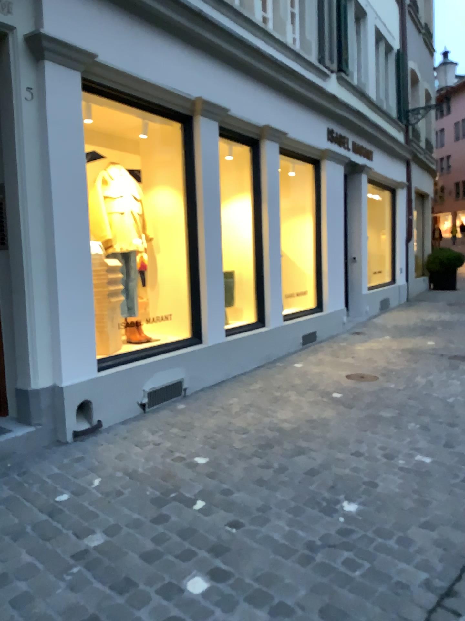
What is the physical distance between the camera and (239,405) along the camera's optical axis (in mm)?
4324

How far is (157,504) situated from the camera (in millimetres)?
2664

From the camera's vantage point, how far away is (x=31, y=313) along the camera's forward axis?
3.48 metres

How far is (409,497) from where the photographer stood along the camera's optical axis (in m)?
2.68

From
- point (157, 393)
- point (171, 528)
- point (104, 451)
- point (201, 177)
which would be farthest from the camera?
point (201, 177)

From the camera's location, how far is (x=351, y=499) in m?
2.67

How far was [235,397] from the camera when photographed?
4.54 m

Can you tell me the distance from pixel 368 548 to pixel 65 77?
134 inches

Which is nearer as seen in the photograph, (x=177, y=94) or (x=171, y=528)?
(x=171, y=528)

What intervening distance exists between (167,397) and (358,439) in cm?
176

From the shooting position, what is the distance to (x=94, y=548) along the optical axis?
7.54ft

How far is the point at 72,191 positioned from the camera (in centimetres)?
357

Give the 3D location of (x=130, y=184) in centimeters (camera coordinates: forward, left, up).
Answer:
(488, 97, 114)

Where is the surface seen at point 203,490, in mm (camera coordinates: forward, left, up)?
(2818, 156, -1031)

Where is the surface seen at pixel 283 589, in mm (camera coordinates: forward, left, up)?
(2010, -205, -1128)

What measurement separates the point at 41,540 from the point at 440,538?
1.84 metres

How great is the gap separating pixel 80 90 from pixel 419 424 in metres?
3.52

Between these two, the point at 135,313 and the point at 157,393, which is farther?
the point at 135,313

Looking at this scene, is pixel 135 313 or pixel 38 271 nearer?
pixel 38 271

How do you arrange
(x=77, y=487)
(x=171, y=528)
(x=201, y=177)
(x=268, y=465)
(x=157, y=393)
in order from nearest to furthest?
(x=171, y=528), (x=77, y=487), (x=268, y=465), (x=157, y=393), (x=201, y=177)

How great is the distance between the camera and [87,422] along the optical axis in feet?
12.3

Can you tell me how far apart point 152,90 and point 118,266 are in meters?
1.56

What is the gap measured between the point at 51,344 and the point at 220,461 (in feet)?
4.67
